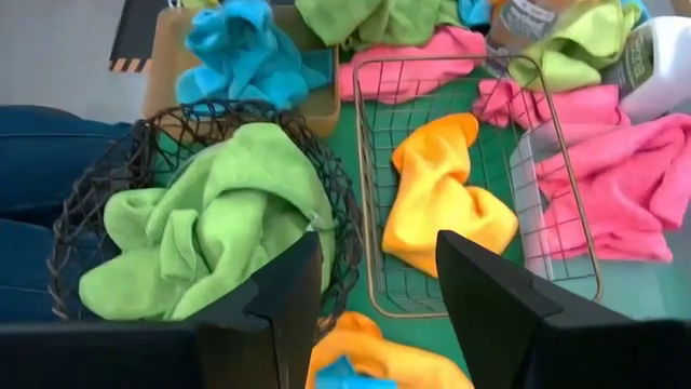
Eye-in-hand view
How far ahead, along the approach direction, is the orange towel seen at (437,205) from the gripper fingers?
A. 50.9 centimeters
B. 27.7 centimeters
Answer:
B
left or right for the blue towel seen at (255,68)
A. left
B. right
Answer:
A
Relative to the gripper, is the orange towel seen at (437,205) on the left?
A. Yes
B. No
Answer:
B
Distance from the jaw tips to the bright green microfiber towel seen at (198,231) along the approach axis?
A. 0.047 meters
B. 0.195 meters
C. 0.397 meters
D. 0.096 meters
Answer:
B
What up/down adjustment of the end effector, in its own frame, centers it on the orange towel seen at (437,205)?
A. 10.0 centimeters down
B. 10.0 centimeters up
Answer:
A
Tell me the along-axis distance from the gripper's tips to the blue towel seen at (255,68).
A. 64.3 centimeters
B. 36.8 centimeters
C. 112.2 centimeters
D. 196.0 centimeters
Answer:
B
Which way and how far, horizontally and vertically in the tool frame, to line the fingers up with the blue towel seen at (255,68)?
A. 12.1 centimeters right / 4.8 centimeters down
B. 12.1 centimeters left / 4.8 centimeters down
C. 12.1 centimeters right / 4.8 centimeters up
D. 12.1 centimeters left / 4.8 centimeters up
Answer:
D
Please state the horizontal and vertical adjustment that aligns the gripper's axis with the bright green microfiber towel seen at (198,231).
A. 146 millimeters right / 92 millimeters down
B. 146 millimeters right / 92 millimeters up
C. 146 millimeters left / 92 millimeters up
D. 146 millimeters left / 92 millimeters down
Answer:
D
